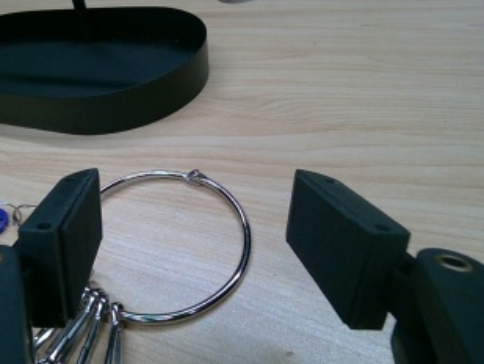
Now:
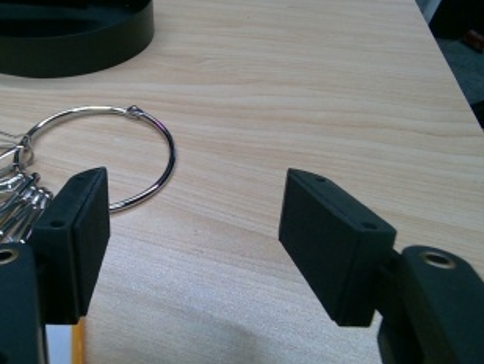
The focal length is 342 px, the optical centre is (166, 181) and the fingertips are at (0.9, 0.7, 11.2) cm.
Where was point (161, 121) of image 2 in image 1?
[228, 189]
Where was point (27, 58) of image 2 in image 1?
[76, 116]
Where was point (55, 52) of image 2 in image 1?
[105, 108]
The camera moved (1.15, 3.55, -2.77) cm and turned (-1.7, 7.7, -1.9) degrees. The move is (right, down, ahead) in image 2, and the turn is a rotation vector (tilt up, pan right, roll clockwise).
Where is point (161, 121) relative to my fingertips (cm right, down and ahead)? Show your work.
Match in image 1: (228, 189)
Lens distortion: small
Corrected for the turn = (228, 189) rotated by (1.7, -7.7, 1.9) degrees = (181, 180)
Parallax in y = 180 − 121 = 59 px
Pixels from centre = 180 − 181 = -1 px
Depth = (focal length × move down − pixels from centre × move ahead) ÷ parallax = (342 × 3.55 − (-1) × (-2.77)) ÷ 59 = (1214.1 − 2.77) ÷ 59 = 1211.33 ÷ 59 = 20.5 cm
Right of the camera = (x − centre x) × depth ÷ focal length = (161 − 166) × 20.5 ÷ 342 = -0.3 cm
Down from the camera = (y − centre y) × depth ÷ focal length = (121 − 181) × 20.5 ÷ 342 = -3.6 cm
Offset = (right, down, depth) − fingertips = (-0.3, -3.6, 20.5) − (0.9, 0.7, 11.2) = (-1.2, -4.3, 9.3) cm
Between the fingers? no
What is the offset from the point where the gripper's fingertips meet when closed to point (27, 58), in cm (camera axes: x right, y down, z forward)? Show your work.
Match in image 1: (76, 116)
Lens distortion: small
Corrected for the turn = (76, 116) rotated by (1.7, -7.7, 1.9) degrees = (27, 98)
Parallax in y = 98 − 58 = 40 px
Pixels from centre = 98 − 181 = -83 px
Depth = (focal length × move down − pixels from centre × move ahead) ÷ parallax = (342 × 3.55 − (-83) × (-2.77)) ÷ 40 = (1214.1 − 229.91) ÷ 40 = 984.19 ÷ 40 = 24.6 cm
Right of the camera ≈ -10.1 cm
Down from the camera ≈ -8.9 cm
Offset = (right, down, depth) − fingertips = (-10.1, -8.9, 24.6) − (0.9, 0.7, 11.2) = (-11.0, -9.6, 13.4) cm
Between the fingers? no
